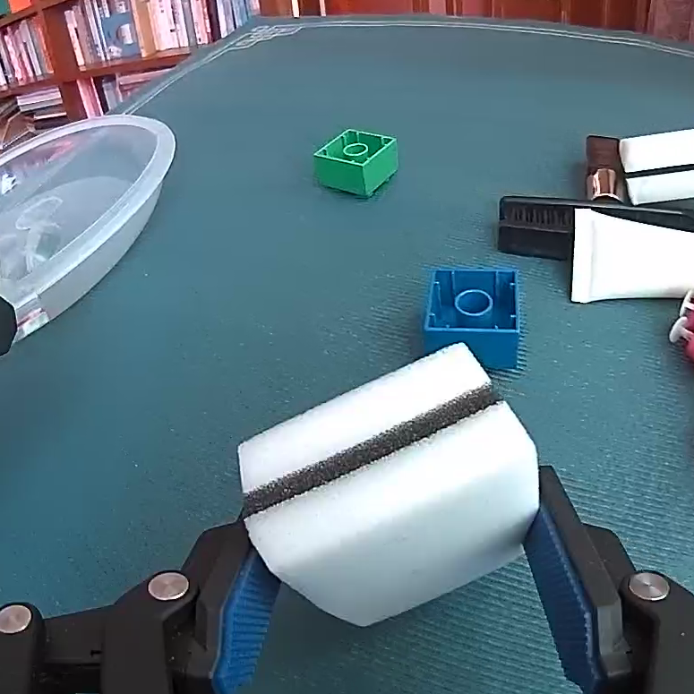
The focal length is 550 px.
Pretend the robot grabs the green block at (355, 162) and brings it to the white squeeze tube. Does the gripper carry it left or right in the frame?
=> right
I need the green block at (355, 162) at the blue block at (473, 312). Do I move it left or right in the picture?
=> right
In the frame, is the white sponge to the right or to the left of the white squeeze tube?
=> left
Is the green block at (355, 162) narrow enough to go between the gripper's fingers at their full opening of 64mm? Write 1 for yes and 0 for no.
=> 1
Starting at the blue block at (473, 312) in the picture, would you move down or up to reach the white sponge?
=> down
